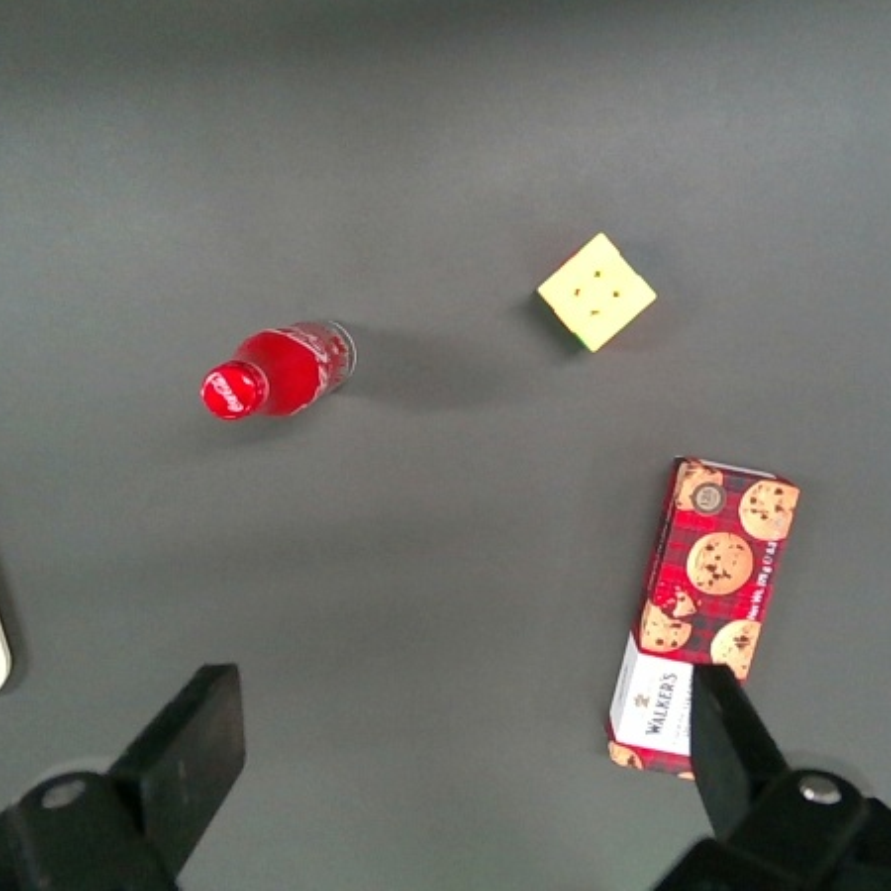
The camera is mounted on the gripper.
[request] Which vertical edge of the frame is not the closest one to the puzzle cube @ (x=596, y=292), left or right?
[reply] left
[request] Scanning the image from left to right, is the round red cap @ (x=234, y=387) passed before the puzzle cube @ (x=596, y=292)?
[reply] yes
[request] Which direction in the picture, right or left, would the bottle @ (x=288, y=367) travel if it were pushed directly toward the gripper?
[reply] right
